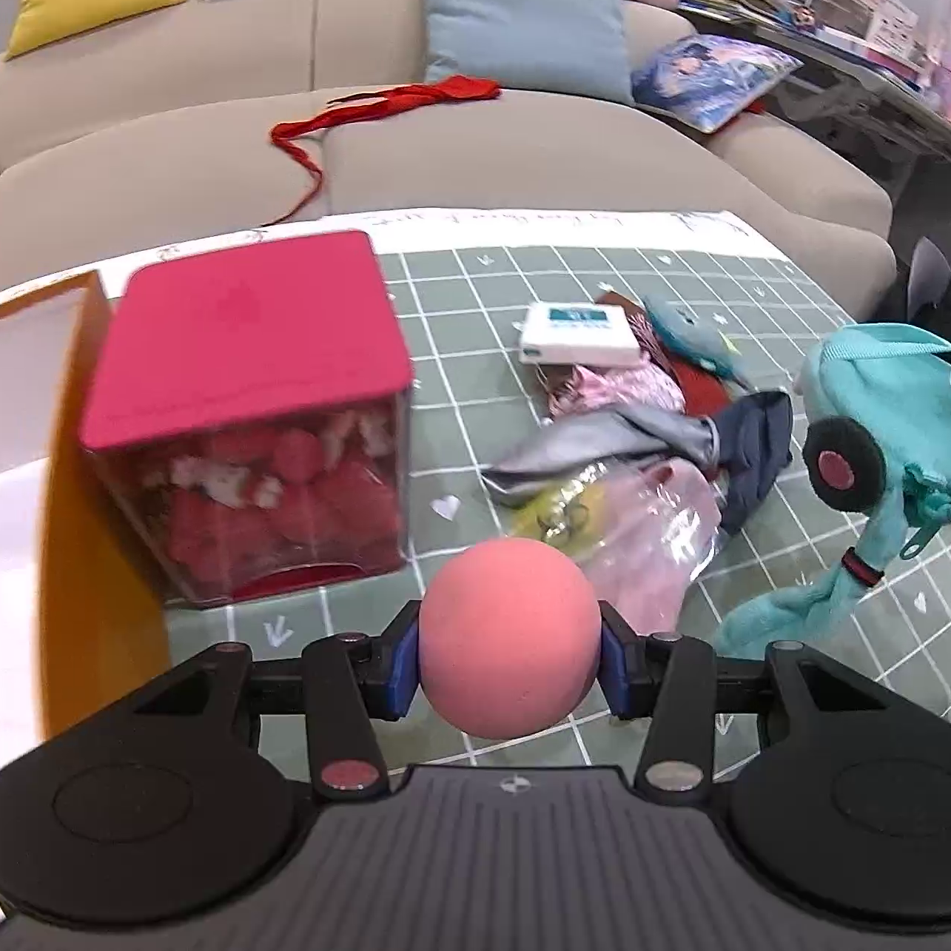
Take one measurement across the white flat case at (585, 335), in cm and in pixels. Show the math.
Actual size ≈ 7.2 cm
Opposite edges: (519, 333), (637, 338)
Size in the image = sqrt((637 - 519)^2 + (338 - 333)^2) = 118 px
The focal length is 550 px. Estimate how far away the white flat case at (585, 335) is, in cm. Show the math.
Distance = focal length * actual size / size in the image = 550 * 7.2 / 118 = 33.6 cm
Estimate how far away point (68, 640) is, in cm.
11.8
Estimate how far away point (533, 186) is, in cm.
59.5
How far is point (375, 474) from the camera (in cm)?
21.5
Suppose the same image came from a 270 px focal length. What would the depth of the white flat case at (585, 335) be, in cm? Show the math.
Distance = focal length * actual size / size in the image = 270 * 7.2 / 118 = 16.5 cm
